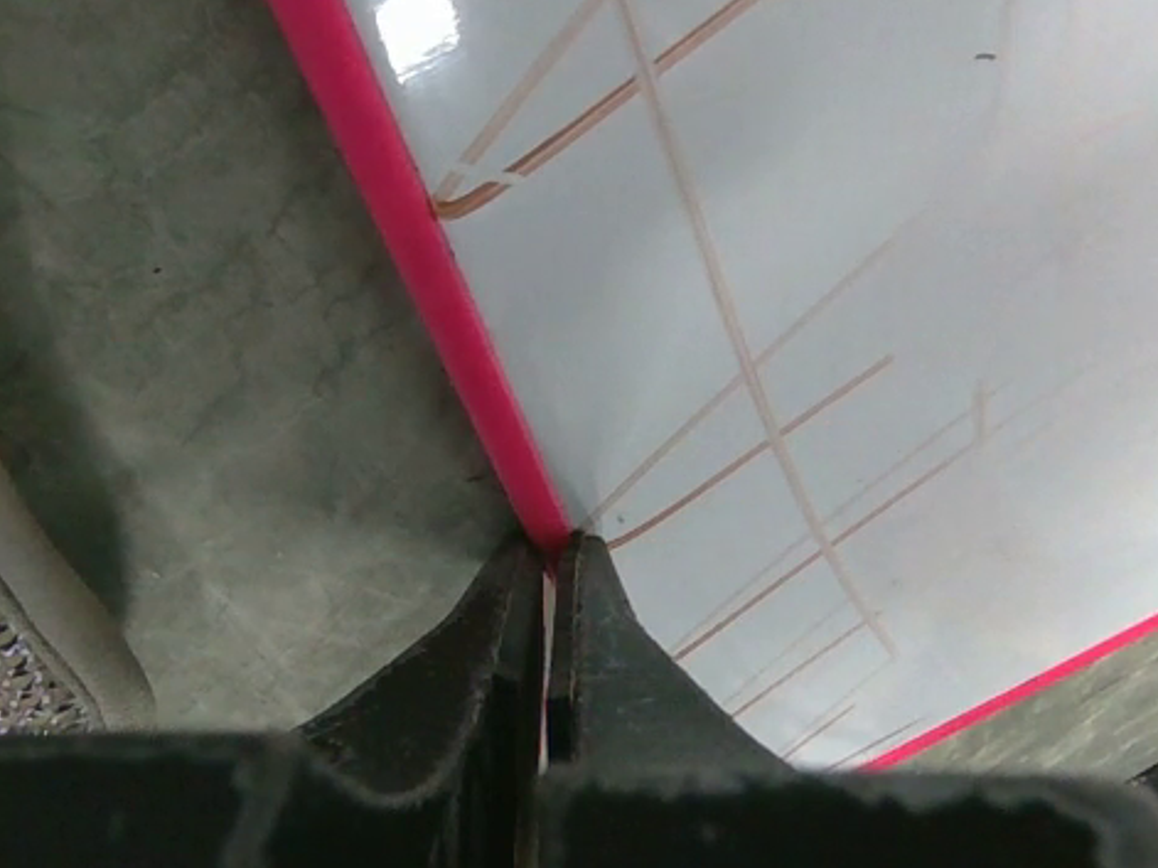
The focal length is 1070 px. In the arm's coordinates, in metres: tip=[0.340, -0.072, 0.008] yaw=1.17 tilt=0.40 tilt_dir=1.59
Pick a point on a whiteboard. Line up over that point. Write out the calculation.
Whiteboard: at (1085, 200)
Where the gripper would land: (549, 537)
Error right in the picture ≈ 0.079 m
Error up in the picture ≈ 0.040 m
Picture right, in the arm's axes = (cos(yaw), sin(yaw)) = (cos(1.17), sin(1.17)) = (0.390, 0.921)
Picture up, in the arm's axes = (-sin(yaw), cos(yaw)) = (-0.921, 0.390)
Move = error right × picture right + error up × picture up = 0.079 × (0.390, 0.921) + 0.040 × (-0.921, 0.390) = (-0.006, 0.088) m
Goal = tip + move = (0.340, -0.072) + (-0.006, 0.088) = (0.334, 0.016) m
Distance to move = √((-0.006)² + 0.088²) = 0.088 m
Lined up to begin with (within 0.02 m)? 0.088 ≥ 0.02, so no
